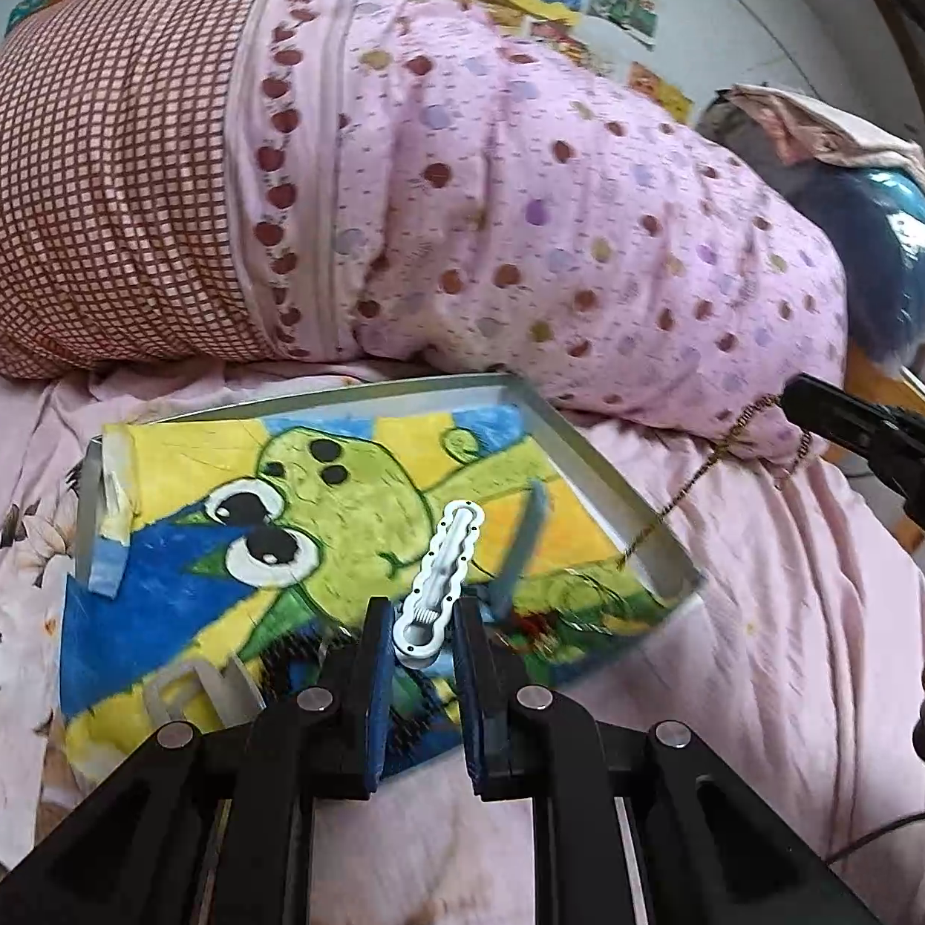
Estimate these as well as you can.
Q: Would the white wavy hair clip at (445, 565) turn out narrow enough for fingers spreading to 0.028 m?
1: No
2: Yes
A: 2
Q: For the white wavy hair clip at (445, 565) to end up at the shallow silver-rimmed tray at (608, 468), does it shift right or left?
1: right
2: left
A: 1
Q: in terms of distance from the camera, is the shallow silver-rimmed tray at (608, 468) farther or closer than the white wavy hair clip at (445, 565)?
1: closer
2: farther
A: 2
